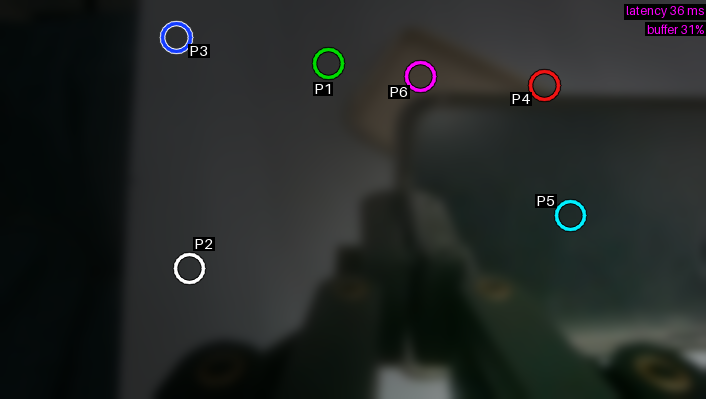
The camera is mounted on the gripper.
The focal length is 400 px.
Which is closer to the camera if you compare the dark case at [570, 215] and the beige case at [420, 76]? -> the dark case
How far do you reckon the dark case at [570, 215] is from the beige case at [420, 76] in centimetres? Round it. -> around 12 cm
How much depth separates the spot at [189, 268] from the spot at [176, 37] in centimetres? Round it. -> around 4 cm
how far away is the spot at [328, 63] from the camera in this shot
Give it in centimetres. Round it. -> around 23 cm
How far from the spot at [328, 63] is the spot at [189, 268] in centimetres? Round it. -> around 13 cm
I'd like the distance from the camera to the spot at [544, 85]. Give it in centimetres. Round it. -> around 24 cm
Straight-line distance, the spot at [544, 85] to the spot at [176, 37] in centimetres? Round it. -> around 22 cm
